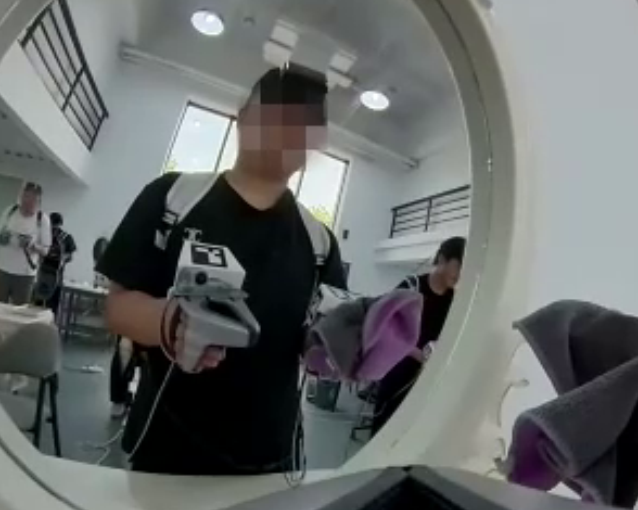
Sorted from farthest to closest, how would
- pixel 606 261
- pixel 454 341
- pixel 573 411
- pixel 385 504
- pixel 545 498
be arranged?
1. pixel 606 261
2. pixel 454 341
3. pixel 573 411
4. pixel 385 504
5. pixel 545 498

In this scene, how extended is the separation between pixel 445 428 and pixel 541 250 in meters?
0.213

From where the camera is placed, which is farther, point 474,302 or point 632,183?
point 632,183

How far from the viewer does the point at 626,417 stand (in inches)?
3.82

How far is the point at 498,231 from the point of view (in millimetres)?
293

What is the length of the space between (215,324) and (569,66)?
22.95 inches

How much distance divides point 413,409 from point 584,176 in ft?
1.230

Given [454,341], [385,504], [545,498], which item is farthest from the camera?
[454,341]

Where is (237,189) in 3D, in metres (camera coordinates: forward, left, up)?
(0.683, 0.164, 0.131)

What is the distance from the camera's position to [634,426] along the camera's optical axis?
10.8cm

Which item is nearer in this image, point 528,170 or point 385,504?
point 385,504

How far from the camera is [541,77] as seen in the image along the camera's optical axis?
0.319m

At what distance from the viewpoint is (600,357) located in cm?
13.3

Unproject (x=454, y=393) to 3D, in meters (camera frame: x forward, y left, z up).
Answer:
(0.256, -0.117, -0.123)

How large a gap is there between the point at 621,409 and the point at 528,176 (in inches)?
10.23

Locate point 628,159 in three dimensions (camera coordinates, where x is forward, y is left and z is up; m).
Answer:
(0.427, -0.536, 0.203)

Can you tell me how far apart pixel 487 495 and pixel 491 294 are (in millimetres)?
245

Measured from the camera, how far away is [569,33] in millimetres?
364

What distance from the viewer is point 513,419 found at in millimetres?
276

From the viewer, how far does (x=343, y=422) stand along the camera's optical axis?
3166 millimetres

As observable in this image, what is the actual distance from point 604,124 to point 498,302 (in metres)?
0.395

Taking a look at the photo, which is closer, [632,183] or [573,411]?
[573,411]

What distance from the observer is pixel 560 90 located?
0.334m
